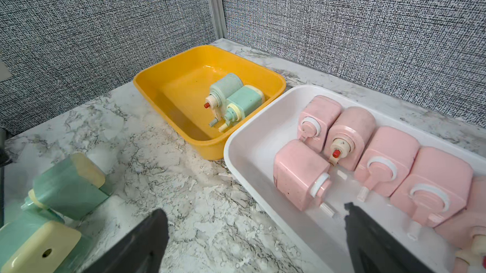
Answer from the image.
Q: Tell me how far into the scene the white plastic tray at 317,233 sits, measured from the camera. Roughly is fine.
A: approximately 0.26 m
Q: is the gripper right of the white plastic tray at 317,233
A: no
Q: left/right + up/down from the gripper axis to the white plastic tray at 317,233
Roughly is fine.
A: right: 0.09 m / down: 0.17 m
